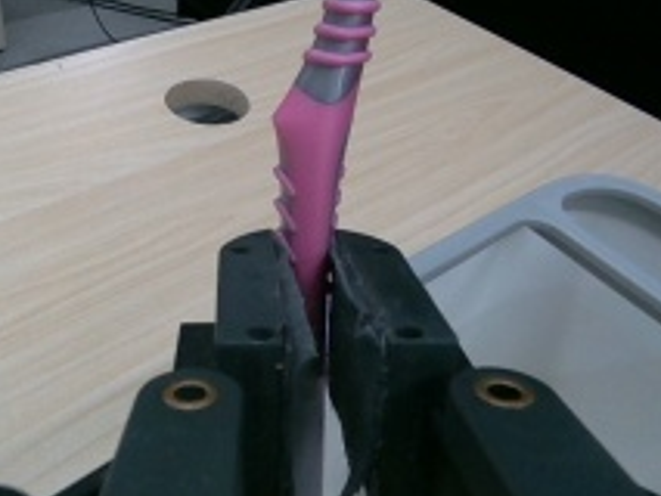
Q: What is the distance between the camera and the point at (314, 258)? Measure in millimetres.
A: 98 millimetres
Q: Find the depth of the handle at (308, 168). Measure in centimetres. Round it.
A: 9 centimetres
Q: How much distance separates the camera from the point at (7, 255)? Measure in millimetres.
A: 275 millimetres
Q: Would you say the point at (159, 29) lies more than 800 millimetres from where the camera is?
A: yep
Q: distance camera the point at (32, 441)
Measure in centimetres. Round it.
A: 22 centimetres
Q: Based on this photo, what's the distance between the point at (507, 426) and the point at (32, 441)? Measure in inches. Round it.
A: 8 inches
